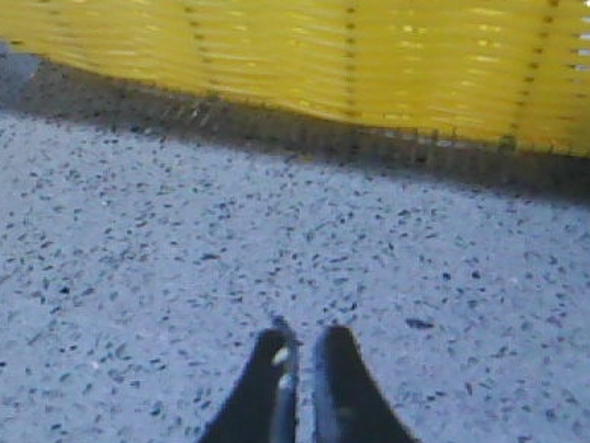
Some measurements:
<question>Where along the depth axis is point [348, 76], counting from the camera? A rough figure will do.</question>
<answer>About 20 cm</answer>
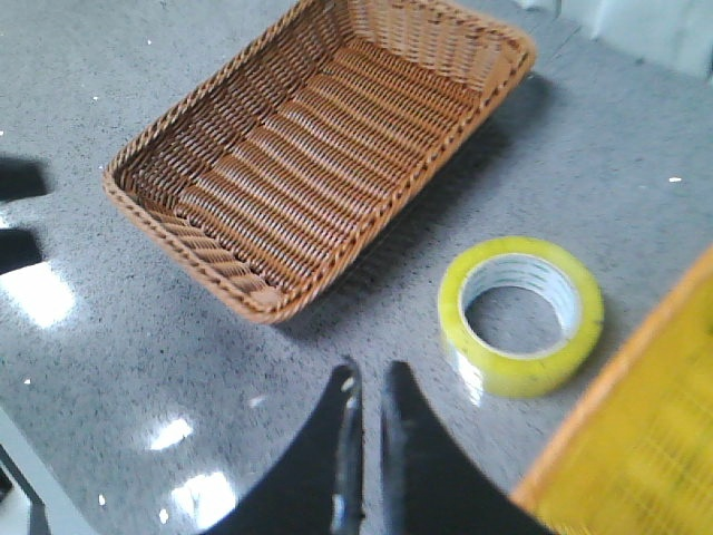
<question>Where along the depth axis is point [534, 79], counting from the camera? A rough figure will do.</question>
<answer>About 54 cm</answer>
